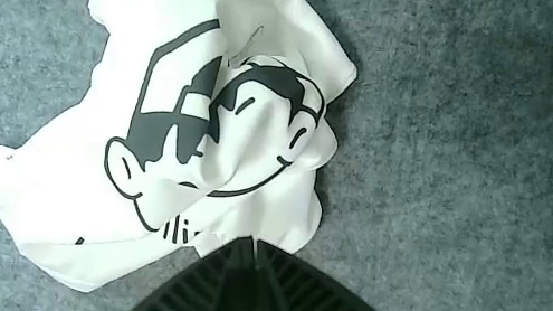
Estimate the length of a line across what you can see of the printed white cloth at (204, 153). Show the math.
True size ≈ 12.9 cm
Opposite edges: (91, 76), (316, 229)
Size in the image = √((316 - 91)² + (229 - 76)²) = 272 px
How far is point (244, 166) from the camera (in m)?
0.212
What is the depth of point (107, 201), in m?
0.226
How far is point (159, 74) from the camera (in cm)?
19.5
